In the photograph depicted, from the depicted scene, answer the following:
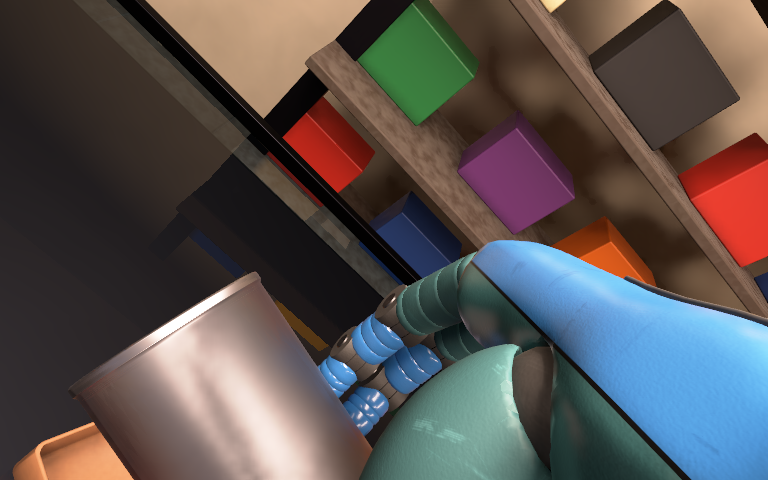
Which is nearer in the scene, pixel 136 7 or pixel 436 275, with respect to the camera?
pixel 436 275

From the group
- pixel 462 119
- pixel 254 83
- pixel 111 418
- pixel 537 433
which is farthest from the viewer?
pixel 254 83

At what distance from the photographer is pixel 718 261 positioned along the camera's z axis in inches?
49.14

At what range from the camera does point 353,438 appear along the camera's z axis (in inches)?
6.16

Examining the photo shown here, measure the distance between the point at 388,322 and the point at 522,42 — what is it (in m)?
1.937

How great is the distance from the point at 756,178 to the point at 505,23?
99.2 centimetres

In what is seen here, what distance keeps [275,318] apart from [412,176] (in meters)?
1.197

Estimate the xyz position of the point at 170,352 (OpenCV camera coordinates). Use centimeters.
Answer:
(-5.6, 2.9, 13.1)

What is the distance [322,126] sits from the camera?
1544mm

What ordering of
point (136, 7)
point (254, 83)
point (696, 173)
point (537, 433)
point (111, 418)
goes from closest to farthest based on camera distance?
point (537, 433)
point (111, 418)
point (136, 7)
point (696, 173)
point (254, 83)

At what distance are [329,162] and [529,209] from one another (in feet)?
2.092

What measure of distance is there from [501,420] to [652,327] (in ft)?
0.086

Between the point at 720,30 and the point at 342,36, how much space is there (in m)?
1.311

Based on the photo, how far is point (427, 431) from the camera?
0.083m

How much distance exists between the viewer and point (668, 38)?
3.871 feet

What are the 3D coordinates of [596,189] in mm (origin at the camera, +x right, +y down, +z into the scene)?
(896, -213, 2106)

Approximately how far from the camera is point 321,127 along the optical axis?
1537 millimetres

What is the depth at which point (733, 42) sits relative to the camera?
1707mm

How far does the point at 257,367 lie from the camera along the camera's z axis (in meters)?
0.140

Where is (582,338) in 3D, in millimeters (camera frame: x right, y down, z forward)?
(31, 15, 77)

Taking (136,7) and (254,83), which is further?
(254,83)

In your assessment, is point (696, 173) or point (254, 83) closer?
point (696, 173)

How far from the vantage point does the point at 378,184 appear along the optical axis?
2.356m
